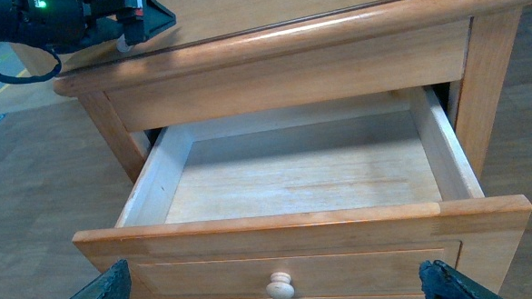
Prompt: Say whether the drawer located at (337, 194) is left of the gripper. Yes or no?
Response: no

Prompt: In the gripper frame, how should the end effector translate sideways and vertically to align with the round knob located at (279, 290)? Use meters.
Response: right: 0.024 m and down: 0.166 m

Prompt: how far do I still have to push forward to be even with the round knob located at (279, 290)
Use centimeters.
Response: 15.4 cm

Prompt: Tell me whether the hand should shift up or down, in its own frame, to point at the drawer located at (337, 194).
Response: down

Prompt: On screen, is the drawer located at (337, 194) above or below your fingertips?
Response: above

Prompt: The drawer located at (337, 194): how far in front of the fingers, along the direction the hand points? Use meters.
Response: 0.294 m

